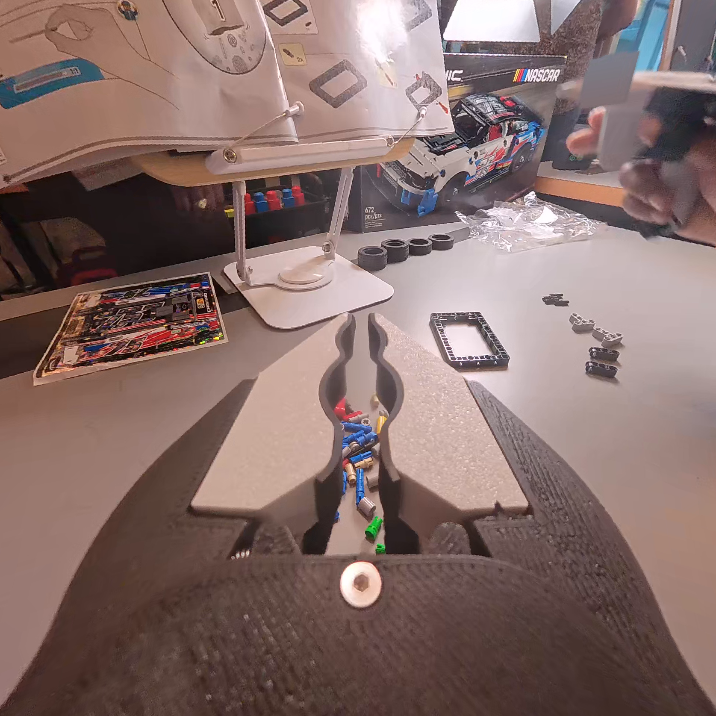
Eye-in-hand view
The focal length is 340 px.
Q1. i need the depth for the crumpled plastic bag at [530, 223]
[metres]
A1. 0.60

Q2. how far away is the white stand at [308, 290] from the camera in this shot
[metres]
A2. 0.44

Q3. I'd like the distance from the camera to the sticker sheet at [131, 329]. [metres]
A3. 0.38

